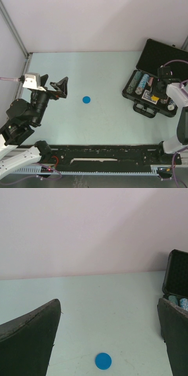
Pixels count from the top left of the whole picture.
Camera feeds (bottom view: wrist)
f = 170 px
The straight-line distance between the gripper tips and the blue disc at (103, 360) is 424 mm.
